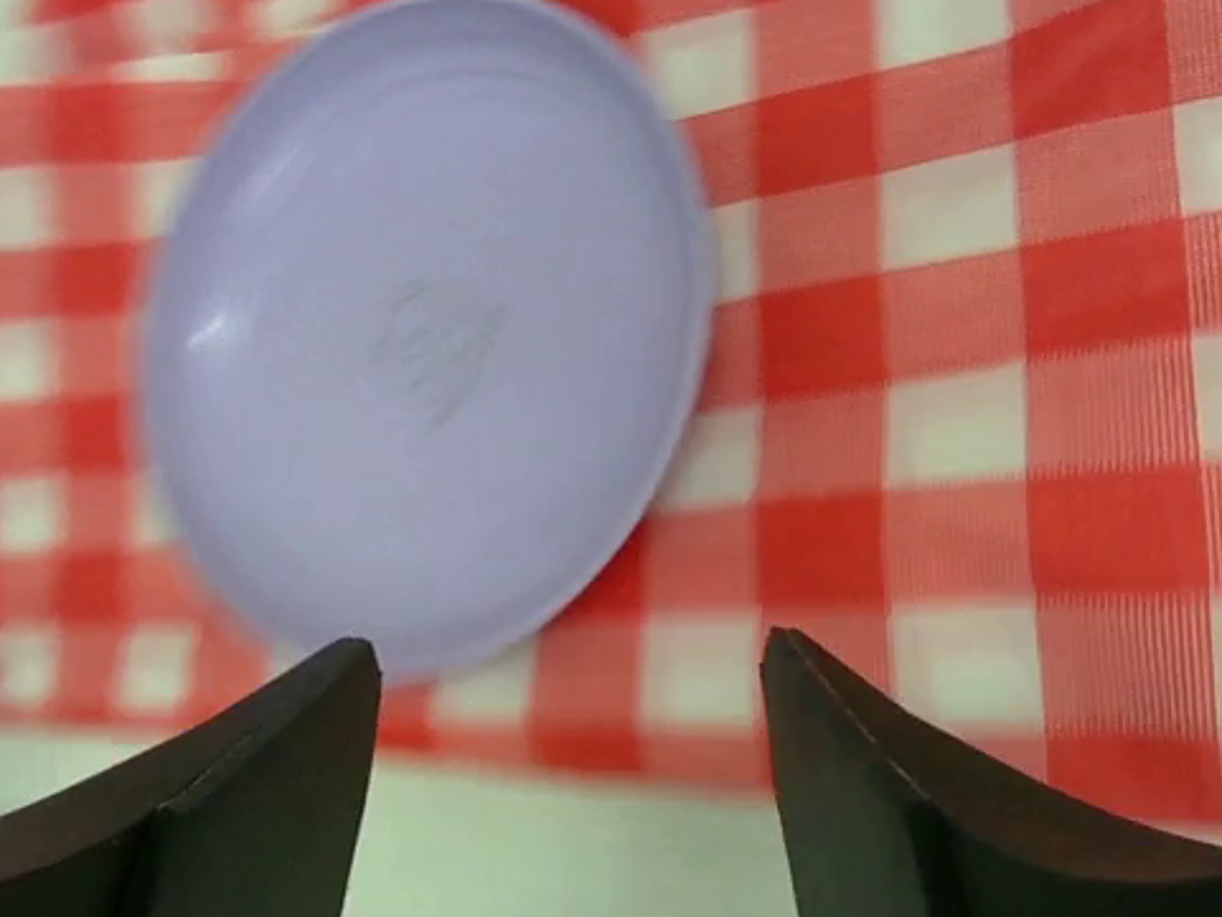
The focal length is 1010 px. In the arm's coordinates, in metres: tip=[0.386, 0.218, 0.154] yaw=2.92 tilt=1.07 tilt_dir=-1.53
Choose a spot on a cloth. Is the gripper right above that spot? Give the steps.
Cloth: pixel (1047, 438)
Spot straight below the gripper: (776, 658)
Error right in the image: about 0.065 m
Error up in the image: about 0.047 m
Image right, in the arm's axes = (cos(yaw), sin(yaw)) = (cos(2.92), sin(2.92)) = (-0.976, 0.220)
Image up, in the arm's axes = (-sin(yaw), cos(yaw)) = (-0.220, -0.976)
Move = error right * image right + error up * image up = 0.065 * (-0.976, 0.220) + 0.047 * (-0.220, -0.976) = (-0.074, -0.032) m
New position = tip + move = (0.386, 0.218) + (-0.074, -0.032) = (0.312, 0.186) m
Distance to move = sqrt((-0.074)^2 + (-0.032)^2) = 0.081 m
Lined up (within 0.02 m)? 0.081 >= 0.02, so no
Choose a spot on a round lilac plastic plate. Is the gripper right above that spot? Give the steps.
Round lilac plastic plate: pixel (428, 336)
Spot straight below the gripper: (776, 658)
Error right in the image: about -0.106 m
Error up in the image: about 0.099 m
Image right, in the arm's axes = (cos(yaw), sin(yaw)) = (cos(2.92), sin(2.92)) = (-0.976, 0.220)
Image up, in the arm's axes = (-sin(yaw), cos(yaw)) = (-0.220, -0.976)
Move = error right * image right + error up * image up = -0.106 * (-0.976, 0.220) + 0.099 * (-0.220, -0.976) = (0.082, -0.120) m
New position = tip + move = (0.386, 0.218) + (0.082, -0.120) = (0.468, 0.098) m
Distance to move = sqrt(0.082^2 + (-0.120)^2) = 0.145 m
Lined up (within 0.02 m)? 0.145 >= 0.02, so no
